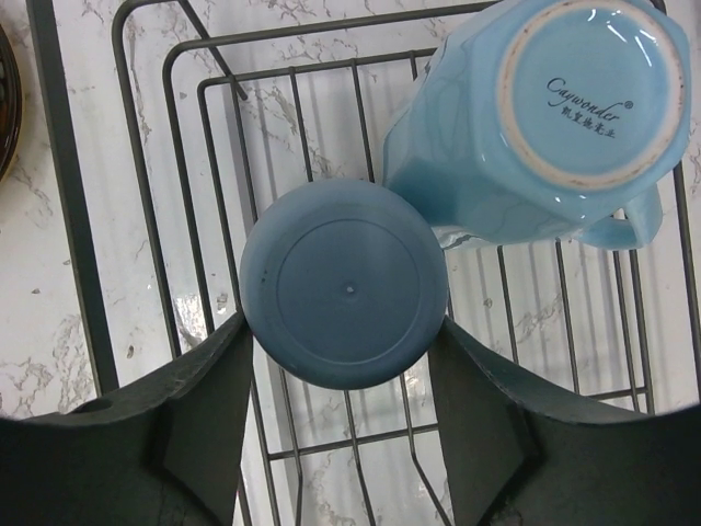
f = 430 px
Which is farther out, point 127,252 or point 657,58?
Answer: Probably point 127,252.
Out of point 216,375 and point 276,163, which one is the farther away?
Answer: point 276,163
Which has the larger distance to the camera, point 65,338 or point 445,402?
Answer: The more distant is point 65,338.
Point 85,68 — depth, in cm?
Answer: Its depth is about 22.6cm.
